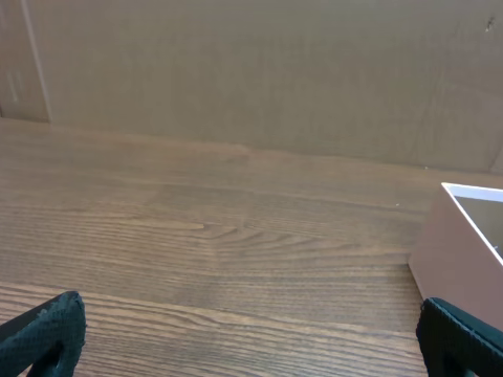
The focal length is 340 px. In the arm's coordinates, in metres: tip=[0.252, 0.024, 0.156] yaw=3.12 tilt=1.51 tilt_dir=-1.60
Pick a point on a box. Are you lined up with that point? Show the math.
Box: pixel (491, 229)
Where the gripper would land if lowered straight down: below the image
Offset right in the image ≈ 0.253 m
Offset up in the image ≈ 0.211 m
Image right, in the arm's axes = (cos(yaw), sin(yaw)) = (cos(3.12), sin(3.12)) = (-1.000, 0.022)
Image up, in the arm's axes = (-sin(yaw), cos(yaw)) = (-0.022, -1.000)
Move = offset right × image right + offset up × image up = 0.253 × (-1.000, 0.022) + 0.211 × (-0.022, -1.000) = (-0.258, -0.205) m
Goal = tip + move = (0.252, 0.024) + (-0.258, -0.205) = (-0.006, -0.181) m
Distance to move = √((-0.258)² + (-0.205)²) = 0.330 m
Lined up (within 0.02 m)? 0.330 ≥ 0.02, so no
